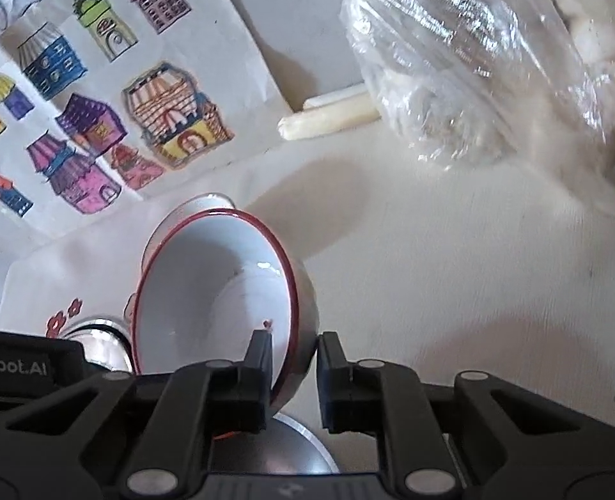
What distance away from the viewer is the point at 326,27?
335mm

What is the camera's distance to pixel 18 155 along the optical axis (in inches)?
16.46

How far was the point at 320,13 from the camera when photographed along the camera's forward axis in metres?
0.325

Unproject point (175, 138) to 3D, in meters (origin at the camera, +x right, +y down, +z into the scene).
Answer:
(-0.119, -0.101, 0.410)

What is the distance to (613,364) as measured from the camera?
0.627ft

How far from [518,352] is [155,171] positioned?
35.9 cm

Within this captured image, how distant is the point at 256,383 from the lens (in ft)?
0.324

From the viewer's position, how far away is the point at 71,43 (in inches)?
12.94

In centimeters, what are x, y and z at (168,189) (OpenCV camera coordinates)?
(-13.7, -5.9, 45.3)

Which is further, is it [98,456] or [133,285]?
[133,285]

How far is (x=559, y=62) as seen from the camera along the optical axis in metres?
0.181

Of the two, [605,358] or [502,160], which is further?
[502,160]

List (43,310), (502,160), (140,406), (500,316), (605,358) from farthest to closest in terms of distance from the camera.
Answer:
(43,310)
(502,160)
(500,316)
(605,358)
(140,406)

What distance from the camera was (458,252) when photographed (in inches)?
10.63

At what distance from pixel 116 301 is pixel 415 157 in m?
0.280

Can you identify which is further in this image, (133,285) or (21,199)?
(21,199)

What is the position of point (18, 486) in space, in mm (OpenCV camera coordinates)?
(-38, 32, 49)

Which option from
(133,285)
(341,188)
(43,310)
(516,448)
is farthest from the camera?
(43,310)

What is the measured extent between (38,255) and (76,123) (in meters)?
0.217

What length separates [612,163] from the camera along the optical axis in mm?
181

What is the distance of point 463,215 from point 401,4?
5.19 inches

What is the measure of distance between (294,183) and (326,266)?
9.0 cm

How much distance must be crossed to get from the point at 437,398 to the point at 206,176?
1.237 feet
